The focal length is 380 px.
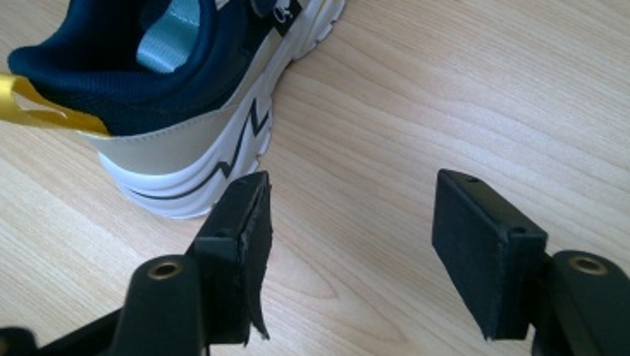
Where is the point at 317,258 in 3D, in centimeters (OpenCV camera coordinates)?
(0.2, 4.2, 19.7)

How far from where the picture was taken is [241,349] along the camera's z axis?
19.2cm

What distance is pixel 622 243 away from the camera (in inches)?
7.12

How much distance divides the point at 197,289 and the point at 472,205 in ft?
0.20

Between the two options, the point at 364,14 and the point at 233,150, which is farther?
the point at 364,14

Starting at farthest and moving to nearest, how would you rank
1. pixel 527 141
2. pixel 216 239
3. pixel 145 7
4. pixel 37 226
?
pixel 37 226 > pixel 527 141 > pixel 145 7 > pixel 216 239

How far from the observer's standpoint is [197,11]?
16.6cm

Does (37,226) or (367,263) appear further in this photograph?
(37,226)

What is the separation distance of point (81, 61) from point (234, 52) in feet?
0.19

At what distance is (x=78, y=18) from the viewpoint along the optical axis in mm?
152

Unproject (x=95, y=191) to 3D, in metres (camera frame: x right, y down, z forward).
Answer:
(-0.127, 0.008, 0.218)

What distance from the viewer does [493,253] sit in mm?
73

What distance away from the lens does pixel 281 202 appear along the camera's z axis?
0.20 meters

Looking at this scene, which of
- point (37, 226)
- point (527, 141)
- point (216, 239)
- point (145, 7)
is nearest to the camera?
point (216, 239)

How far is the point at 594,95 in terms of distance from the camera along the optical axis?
196 millimetres

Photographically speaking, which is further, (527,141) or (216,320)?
(527,141)

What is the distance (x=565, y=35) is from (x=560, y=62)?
0.058 ft

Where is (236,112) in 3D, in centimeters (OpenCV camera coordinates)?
(-3.7, -3.1, 17.8)

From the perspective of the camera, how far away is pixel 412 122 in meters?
0.20

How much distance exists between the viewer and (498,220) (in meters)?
0.07

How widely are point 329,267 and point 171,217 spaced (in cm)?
9.2

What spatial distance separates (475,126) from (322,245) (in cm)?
10.5
